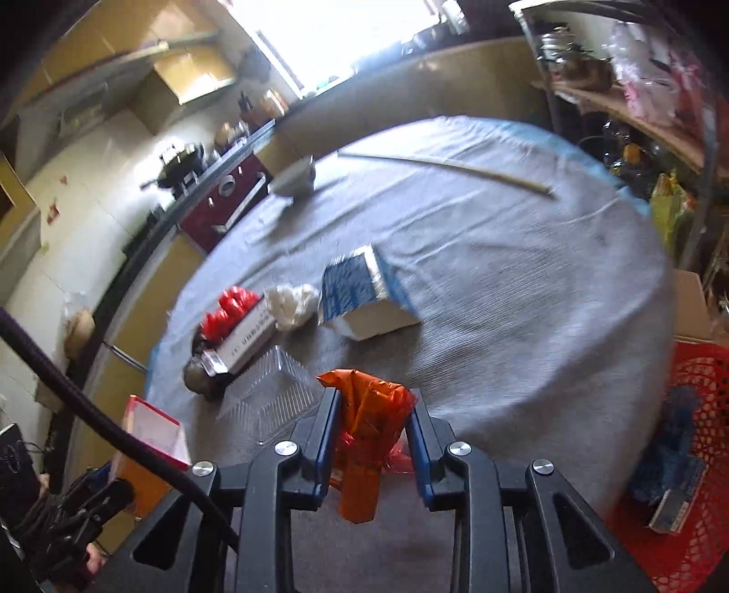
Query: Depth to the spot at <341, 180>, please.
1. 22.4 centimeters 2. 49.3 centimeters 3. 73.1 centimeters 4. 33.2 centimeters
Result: 2
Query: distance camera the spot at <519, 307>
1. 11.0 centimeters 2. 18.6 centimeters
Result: 2
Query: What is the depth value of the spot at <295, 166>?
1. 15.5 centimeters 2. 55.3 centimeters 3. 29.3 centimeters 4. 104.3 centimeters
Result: 2
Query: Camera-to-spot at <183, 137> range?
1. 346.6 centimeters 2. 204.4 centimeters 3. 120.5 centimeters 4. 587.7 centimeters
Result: 3
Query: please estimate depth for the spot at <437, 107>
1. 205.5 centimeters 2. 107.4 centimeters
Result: 2
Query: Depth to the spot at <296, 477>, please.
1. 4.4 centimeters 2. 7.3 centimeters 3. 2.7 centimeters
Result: 2
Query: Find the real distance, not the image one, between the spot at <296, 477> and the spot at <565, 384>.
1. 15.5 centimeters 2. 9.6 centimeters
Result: 1
